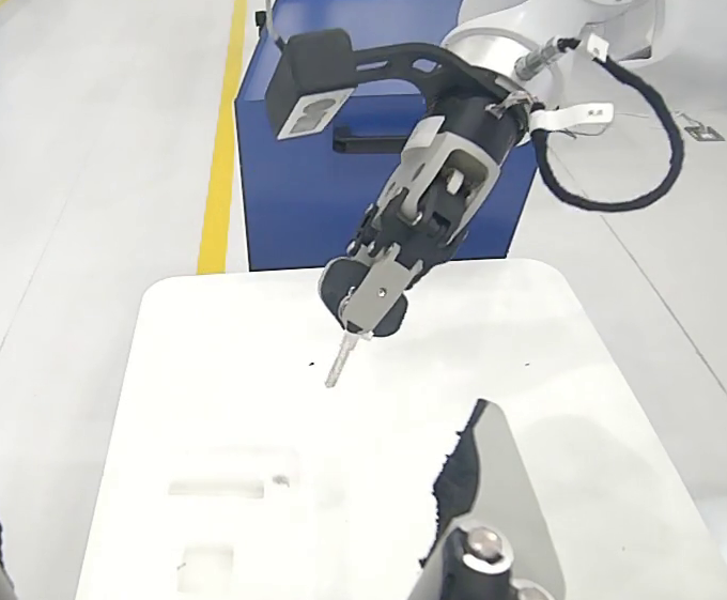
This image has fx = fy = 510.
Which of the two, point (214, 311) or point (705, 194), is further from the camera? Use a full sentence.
Of the two, point (214, 311) and point (705, 194), the farther is point (705, 194).

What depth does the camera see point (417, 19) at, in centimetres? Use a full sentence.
From where the picture was taken, point (417, 19) is about 100.6 centimetres away.

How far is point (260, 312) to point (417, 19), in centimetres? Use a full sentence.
The real-world distance between point (260, 312) and point (417, 19) is approximately 61.7 centimetres.

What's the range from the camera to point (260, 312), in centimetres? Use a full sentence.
Judging by eye, point (260, 312) is 71.9 centimetres from the camera.

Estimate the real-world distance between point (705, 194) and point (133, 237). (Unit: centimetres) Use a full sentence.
The estimated distance from point (133, 237) to point (705, 194) is 209.0 centimetres.

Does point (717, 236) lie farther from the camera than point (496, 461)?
yes

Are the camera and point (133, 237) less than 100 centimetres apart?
no

